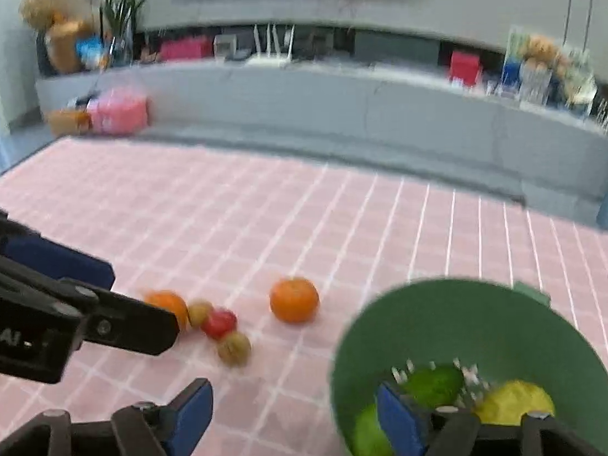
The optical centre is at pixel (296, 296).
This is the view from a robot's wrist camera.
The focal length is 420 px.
> xyz of the small brown kiwi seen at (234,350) relative to the camera, in millimeters, axes x right, y down, z forward.
(-50, 48, 326)
